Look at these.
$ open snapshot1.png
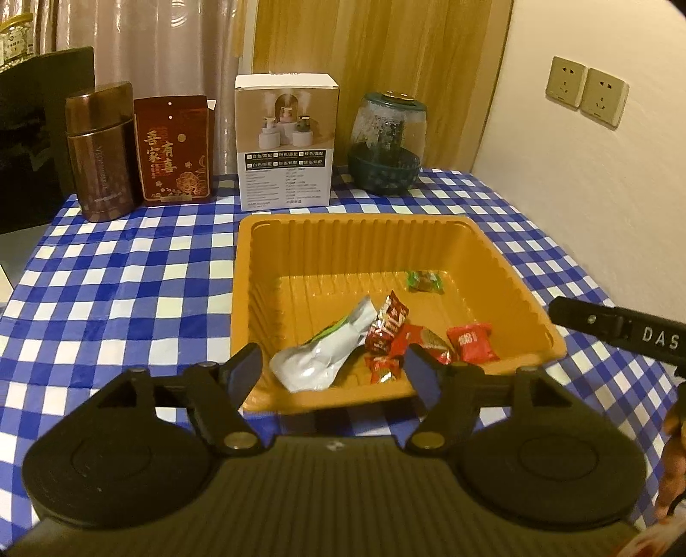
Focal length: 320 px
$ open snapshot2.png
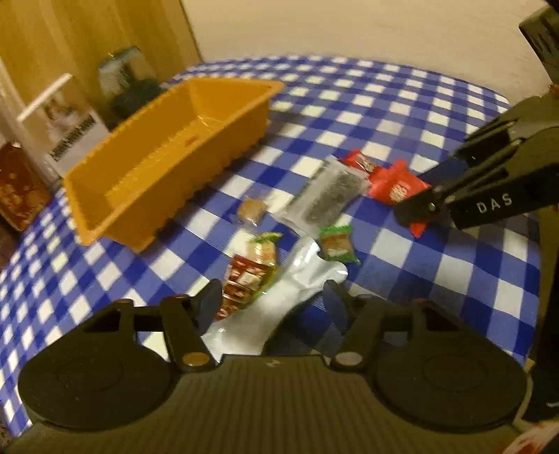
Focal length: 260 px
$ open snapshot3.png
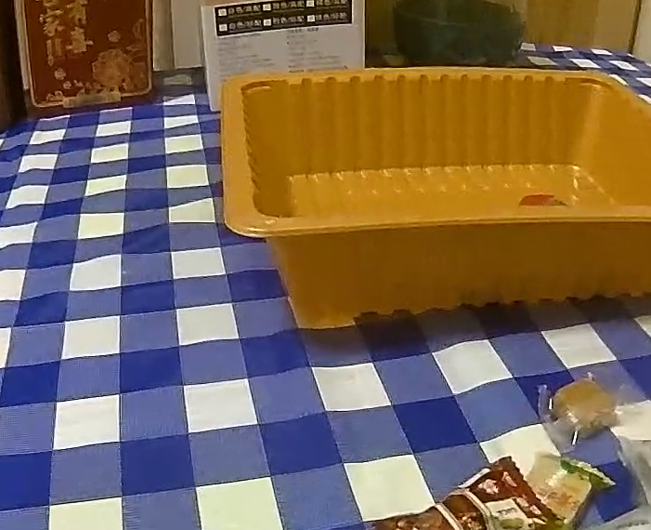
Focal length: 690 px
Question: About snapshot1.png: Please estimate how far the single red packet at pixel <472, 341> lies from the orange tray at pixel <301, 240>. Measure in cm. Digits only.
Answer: 20.1

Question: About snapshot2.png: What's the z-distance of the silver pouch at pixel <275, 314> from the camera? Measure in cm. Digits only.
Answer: 16.3

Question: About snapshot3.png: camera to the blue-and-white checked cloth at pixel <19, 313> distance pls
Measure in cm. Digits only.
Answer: 32.8

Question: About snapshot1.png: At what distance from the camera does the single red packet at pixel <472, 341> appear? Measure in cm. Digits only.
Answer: 27.3

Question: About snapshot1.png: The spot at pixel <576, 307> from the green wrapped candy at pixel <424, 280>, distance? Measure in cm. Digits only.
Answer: 20.2

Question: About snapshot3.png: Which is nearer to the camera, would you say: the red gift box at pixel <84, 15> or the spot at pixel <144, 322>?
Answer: spot at pixel <144, 322>

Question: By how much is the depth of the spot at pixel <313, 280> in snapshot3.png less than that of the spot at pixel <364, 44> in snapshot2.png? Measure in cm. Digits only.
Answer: 11.8

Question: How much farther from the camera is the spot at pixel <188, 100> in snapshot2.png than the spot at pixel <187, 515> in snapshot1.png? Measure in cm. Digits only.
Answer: 35.1

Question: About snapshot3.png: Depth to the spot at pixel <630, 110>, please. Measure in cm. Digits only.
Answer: 42.6

